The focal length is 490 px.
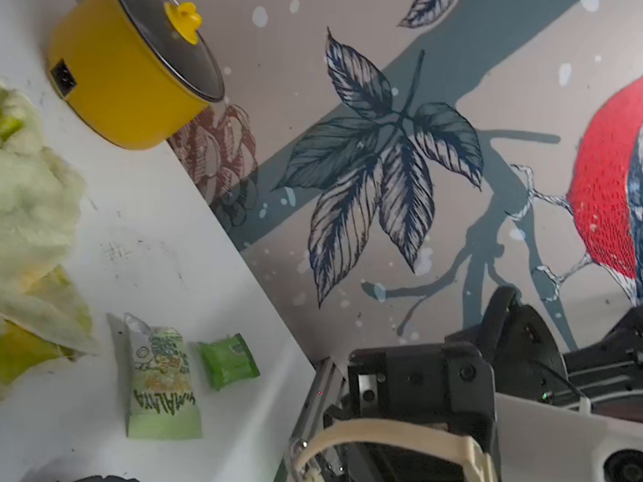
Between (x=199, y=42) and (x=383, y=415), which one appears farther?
(x=199, y=42)

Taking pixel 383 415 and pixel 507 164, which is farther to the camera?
pixel 507 164

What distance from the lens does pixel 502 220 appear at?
0.697 meters

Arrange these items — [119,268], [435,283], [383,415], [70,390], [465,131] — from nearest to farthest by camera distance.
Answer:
[383,415], [70,390], [119,268], [465,131], [435,283]

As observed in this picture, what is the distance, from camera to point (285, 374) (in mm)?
666

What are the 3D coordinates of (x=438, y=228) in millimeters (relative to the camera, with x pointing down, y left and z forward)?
(-15, -171, 720)

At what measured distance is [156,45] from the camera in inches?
20.65

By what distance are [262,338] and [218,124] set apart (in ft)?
1.036

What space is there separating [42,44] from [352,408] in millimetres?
553

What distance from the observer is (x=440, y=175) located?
69.9cm

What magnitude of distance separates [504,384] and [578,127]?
0.469 metres

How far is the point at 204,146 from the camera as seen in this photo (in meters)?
0.779

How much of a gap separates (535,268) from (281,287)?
0.391 m

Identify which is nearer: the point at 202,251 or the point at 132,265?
the point at 132,265

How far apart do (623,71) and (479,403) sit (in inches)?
22.31

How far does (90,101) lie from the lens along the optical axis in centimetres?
54.8

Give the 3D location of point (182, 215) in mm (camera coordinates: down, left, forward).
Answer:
(-29, 182, 649)

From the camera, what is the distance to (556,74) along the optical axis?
632 mm

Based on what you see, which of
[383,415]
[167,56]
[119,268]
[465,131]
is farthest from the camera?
[465,131]

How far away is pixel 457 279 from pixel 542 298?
126mm

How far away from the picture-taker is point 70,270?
43.6 cm

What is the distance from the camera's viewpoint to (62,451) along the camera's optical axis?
1.116ft

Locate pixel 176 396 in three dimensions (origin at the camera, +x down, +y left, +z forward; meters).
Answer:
(0.137, 0.135, 0.450)
